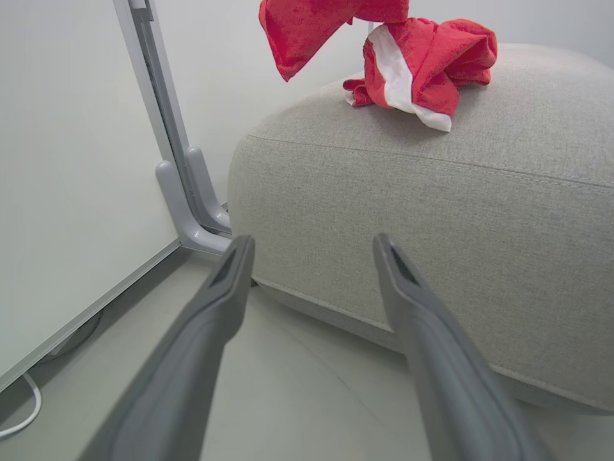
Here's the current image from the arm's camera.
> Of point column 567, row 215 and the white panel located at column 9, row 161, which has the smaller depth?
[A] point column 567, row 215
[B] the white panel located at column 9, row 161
A
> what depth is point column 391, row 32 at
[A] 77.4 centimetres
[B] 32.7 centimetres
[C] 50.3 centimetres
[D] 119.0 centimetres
B
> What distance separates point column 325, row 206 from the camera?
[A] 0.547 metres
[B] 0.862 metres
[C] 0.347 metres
C
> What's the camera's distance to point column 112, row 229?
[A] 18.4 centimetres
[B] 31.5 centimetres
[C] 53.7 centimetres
C
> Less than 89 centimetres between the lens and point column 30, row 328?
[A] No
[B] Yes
B
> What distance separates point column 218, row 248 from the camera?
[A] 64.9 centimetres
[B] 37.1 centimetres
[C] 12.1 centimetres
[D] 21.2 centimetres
A
